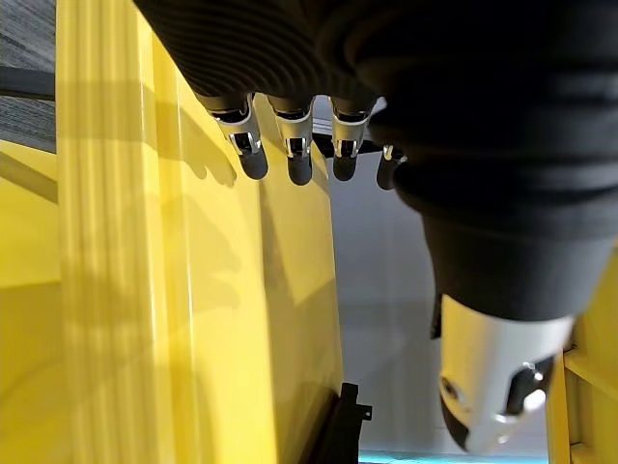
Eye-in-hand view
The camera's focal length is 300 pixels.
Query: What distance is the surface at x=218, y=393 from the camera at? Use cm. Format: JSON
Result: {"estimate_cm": 16.9}
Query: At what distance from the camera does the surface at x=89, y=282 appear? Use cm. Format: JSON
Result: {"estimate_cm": 12.2}
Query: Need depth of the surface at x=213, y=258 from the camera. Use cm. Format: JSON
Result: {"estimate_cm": 16.5}
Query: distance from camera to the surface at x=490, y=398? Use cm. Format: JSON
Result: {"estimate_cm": 7.2}
